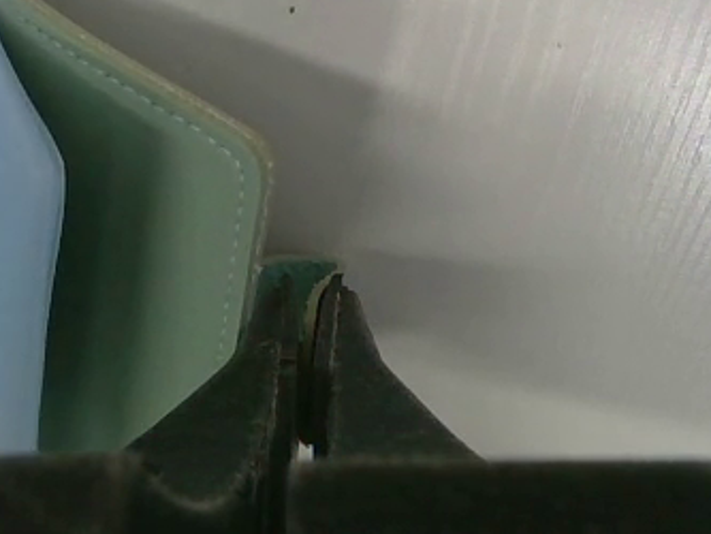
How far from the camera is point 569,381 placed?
0.525 feet

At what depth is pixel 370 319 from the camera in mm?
163

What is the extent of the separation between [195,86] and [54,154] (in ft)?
0.105

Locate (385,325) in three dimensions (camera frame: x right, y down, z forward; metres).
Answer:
(0.006, 0.011, 0.163)

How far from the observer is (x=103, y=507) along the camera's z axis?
1.41 inches

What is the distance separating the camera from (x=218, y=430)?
8.8 cm

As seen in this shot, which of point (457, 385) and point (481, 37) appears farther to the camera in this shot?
point (457, 385)

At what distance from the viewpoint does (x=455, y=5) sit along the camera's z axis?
13.0 centimetres

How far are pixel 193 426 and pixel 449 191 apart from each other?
7.2 cm

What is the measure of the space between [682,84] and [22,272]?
0.108 meters

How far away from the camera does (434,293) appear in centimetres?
15.7

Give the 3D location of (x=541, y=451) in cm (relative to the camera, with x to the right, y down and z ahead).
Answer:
(3.7, 3.6, 16.8)

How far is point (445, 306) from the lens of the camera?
0.518 ft

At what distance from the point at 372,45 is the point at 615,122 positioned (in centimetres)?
4.1

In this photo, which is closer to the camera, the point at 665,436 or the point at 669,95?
the point at 669,95

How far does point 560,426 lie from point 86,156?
0.101m

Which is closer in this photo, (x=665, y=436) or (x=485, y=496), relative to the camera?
(x=485, y=496)

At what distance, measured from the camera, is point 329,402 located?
95 mm

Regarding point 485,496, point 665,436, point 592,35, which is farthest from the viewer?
point 665,436

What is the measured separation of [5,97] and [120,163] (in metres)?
0.020

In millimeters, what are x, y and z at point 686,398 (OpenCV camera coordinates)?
(61, 24, 156)

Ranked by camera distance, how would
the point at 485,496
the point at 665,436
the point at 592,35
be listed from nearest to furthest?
the point at 485,496 < the point at 592,35 < the point at 665,436

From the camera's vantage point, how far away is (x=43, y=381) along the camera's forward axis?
157 mm
